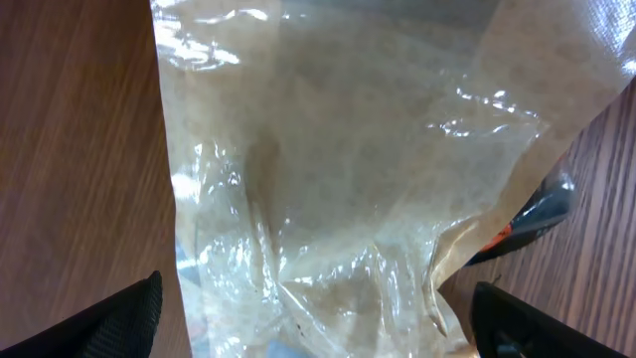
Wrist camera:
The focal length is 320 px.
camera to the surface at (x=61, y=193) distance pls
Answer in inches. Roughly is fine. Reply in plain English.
8 inches or so.
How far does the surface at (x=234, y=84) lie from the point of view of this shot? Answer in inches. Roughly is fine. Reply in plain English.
It's about 7 inches away.
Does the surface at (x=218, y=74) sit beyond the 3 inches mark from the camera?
yes
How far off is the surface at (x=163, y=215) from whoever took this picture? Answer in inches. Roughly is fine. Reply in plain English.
It's about 8 inches away.
